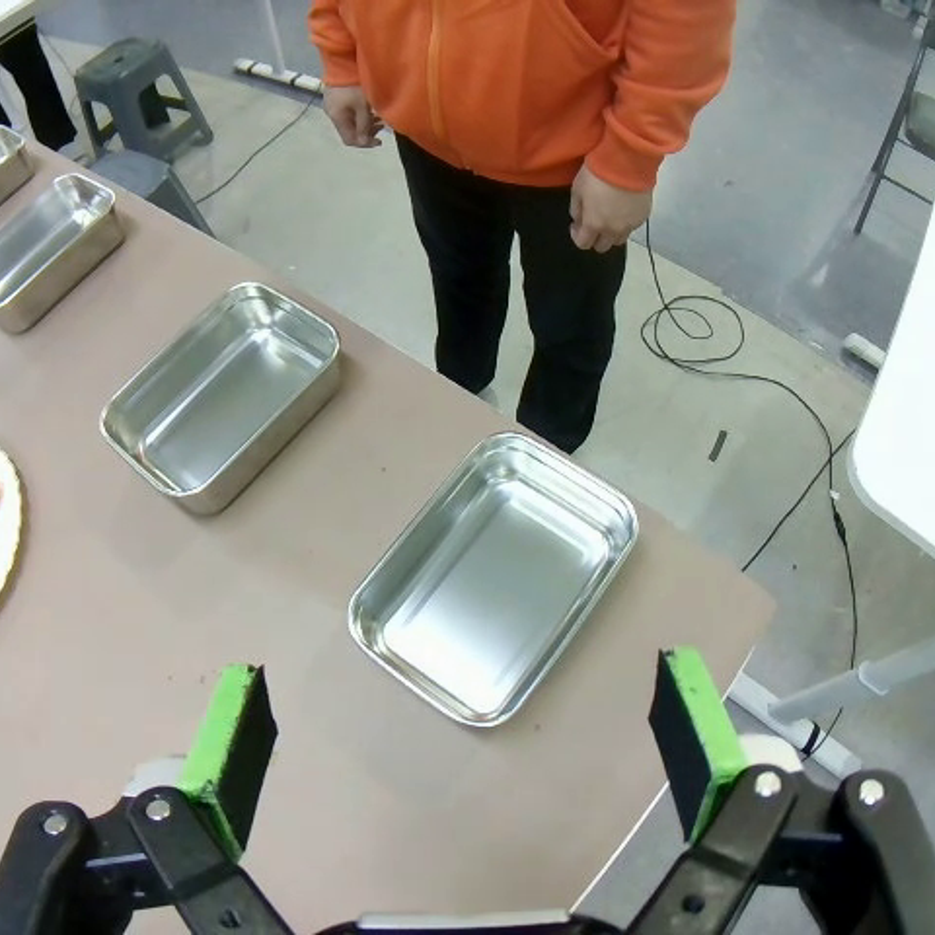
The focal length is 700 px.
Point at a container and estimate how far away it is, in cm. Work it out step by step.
Position in the image: (240, 380)
Edge pixels: (144, 477), (309, 311)
Apparent size = √((309 - 144)² + (477 - 311)²) = 234 px
Actual size ≈ 19.2 cm
Distance = focal length · actual size / apparent size = 700 · 19.2 / 234 = 57.4 cm
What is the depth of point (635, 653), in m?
0.468
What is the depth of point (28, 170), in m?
0.766
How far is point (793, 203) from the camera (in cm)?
186.7
